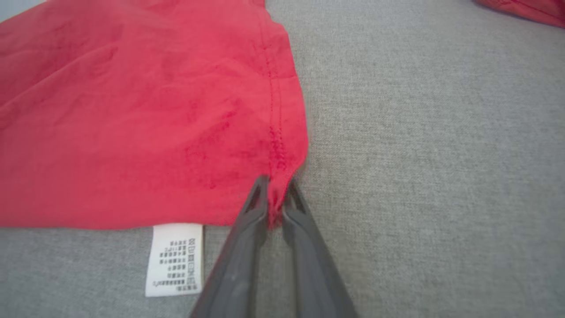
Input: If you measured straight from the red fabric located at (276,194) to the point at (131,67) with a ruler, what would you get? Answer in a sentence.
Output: It comes to 14.5 centimeters.
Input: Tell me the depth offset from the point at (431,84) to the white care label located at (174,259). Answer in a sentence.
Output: That's about -3.4 centimeters.
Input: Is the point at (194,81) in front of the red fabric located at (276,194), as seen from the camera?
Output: no
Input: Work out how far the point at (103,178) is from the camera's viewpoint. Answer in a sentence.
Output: It's 11.5 centimeters away.
